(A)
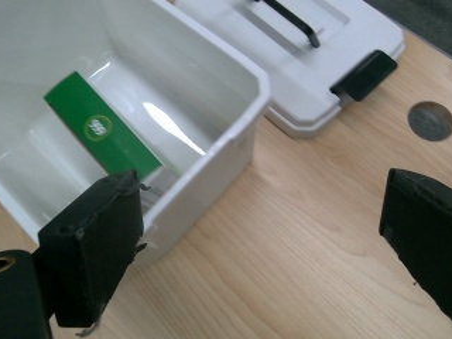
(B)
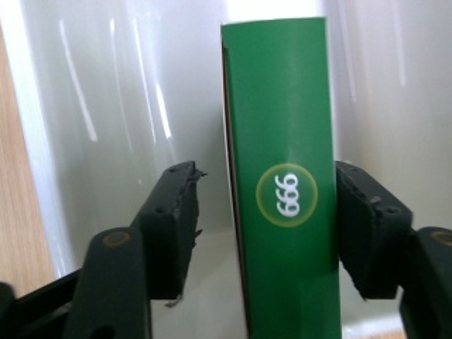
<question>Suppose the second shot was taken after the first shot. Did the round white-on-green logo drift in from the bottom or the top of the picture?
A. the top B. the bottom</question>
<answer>A.</answer>
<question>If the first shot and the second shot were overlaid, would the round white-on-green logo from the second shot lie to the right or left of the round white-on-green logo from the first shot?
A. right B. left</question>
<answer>A.</answer>
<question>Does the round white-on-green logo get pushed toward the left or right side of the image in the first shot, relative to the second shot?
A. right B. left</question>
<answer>B.</answer>
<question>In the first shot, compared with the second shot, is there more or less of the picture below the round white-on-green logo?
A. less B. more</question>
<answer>B.</answer>
